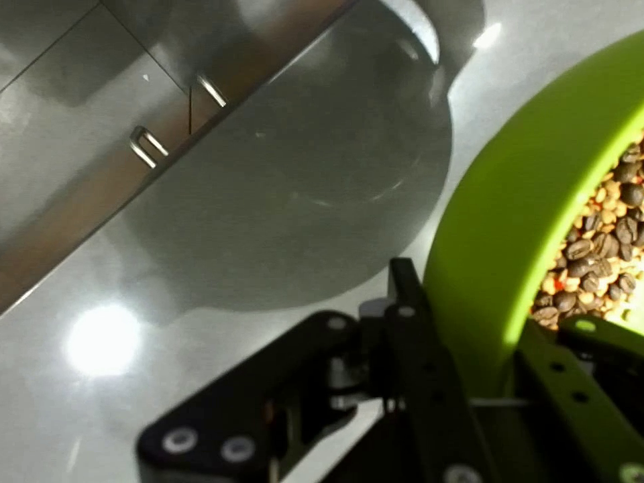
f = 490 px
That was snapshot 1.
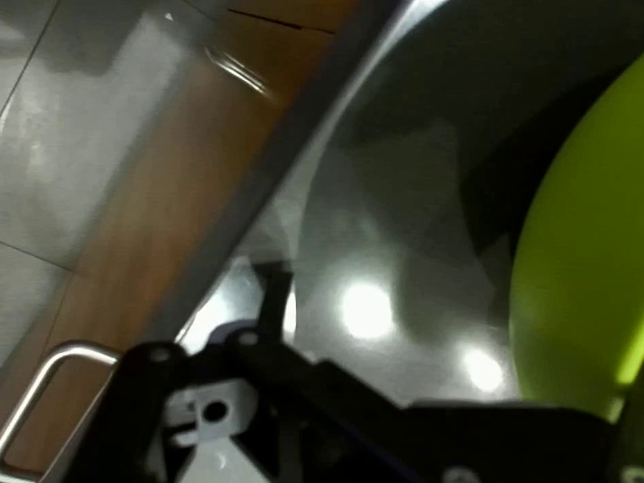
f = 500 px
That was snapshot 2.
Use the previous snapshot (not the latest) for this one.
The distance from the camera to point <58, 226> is 46.6 in.
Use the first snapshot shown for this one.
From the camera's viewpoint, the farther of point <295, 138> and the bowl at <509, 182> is point <295, 138>.
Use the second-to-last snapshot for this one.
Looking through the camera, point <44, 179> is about 44.9 in away.
